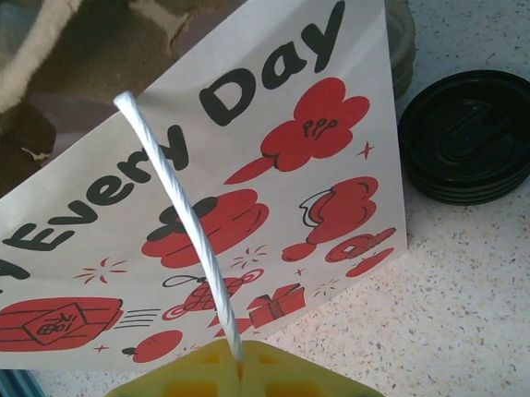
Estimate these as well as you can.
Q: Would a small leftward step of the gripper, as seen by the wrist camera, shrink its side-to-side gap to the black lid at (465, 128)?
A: no
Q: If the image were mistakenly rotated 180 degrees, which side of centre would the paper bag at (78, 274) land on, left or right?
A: right
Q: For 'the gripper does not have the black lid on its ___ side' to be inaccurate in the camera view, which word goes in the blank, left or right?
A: right
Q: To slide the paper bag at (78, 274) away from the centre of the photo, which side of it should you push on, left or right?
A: right
